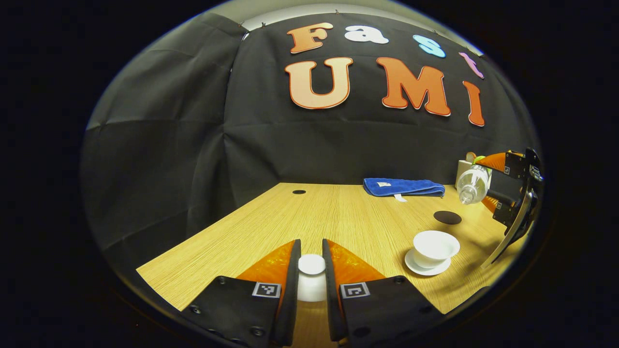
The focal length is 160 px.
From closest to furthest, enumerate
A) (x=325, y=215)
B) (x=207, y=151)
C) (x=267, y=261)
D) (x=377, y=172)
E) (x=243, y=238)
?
1. (x=267, y=261)
2. (x=243, y=238)
3. (x=325, y=215)
4. (x=207, y=151)
5. (x=377, y=172)

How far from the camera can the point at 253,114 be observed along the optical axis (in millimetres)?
642

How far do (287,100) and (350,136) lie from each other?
337 mm

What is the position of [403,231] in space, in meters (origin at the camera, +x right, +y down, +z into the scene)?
(0.226, 0.150, 0.304)

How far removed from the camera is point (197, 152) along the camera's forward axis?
492mm

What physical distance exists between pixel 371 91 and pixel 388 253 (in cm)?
67.0

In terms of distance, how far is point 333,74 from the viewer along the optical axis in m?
0.54

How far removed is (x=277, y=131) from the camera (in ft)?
2.22

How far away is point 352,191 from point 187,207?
691 millimetres

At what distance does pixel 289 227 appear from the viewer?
14.10 inches

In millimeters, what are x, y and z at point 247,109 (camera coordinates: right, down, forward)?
(-297, -364, 630)

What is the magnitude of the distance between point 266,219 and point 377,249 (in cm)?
29.3

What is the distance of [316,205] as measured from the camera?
0.51 m

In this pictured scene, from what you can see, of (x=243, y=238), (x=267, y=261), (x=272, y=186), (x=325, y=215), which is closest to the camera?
(x=267, y=261)

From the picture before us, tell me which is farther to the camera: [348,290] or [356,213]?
[356,213]

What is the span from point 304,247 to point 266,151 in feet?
1.85

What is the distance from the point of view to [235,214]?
40.7 cm

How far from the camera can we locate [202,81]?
41.0cm

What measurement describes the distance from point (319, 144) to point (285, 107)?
0.837 feet

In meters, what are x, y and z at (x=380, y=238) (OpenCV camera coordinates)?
(0.156, 0.153, 0.295)

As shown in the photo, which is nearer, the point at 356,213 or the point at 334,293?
the point at 334,293

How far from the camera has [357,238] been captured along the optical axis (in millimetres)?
305

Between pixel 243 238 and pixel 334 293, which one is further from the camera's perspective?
pixel 243 238
